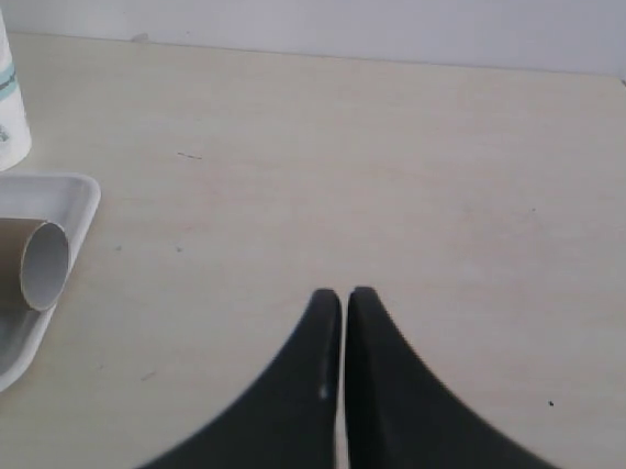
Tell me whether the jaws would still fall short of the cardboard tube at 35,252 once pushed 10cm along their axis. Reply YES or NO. YES.
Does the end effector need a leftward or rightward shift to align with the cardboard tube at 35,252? The answer is left.
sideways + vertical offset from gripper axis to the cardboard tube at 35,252 Go 17.5cm left and 7.2cm down.
